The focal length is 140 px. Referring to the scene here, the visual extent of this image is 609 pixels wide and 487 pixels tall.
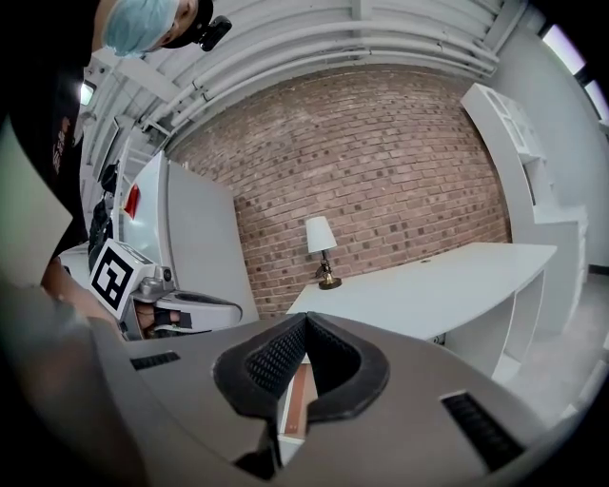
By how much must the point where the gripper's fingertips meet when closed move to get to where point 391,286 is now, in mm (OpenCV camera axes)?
(384, 151, 453)

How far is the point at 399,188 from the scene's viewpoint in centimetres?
80.3

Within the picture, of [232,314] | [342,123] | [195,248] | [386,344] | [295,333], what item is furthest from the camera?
[342,123]

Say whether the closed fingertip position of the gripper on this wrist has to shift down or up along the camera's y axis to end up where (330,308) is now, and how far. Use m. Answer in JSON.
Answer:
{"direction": "down", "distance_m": 0.215}

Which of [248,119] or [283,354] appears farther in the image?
[248,119]

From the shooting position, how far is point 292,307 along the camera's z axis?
23.90 inches

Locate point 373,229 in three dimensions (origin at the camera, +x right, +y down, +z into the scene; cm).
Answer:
(42.1, -6.8, 84.1)

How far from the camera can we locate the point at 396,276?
65.3 cm

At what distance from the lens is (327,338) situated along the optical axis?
7.1 cm

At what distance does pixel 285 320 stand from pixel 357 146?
1.10m

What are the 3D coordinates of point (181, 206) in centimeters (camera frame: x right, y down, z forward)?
(-56.7, -15.4, 52.3)

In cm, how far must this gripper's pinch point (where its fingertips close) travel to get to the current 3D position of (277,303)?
97.4

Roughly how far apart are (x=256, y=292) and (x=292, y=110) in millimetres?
1486

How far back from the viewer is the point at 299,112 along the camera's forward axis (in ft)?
3.05

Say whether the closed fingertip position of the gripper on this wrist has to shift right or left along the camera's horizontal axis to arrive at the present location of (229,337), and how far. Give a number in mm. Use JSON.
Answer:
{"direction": "left", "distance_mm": 30}

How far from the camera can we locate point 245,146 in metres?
1.02

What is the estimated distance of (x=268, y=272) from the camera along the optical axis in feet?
3.22

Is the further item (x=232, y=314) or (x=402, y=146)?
(x=402, y=146)

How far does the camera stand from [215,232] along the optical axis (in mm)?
726

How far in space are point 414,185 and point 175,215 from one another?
1.34 m

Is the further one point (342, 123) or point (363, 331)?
point (342, 123)

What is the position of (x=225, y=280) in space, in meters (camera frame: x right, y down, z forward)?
(-0.446, 0.219, 0.715)

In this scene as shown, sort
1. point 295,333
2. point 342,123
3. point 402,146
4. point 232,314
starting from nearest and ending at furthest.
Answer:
point 295,333
point 232,314
point 402,146
point 342,123

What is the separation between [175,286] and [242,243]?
0.62m

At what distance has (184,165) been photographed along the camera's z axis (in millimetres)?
1067

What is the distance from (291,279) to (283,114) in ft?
4.31

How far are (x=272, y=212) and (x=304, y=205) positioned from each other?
23.2 centimetres
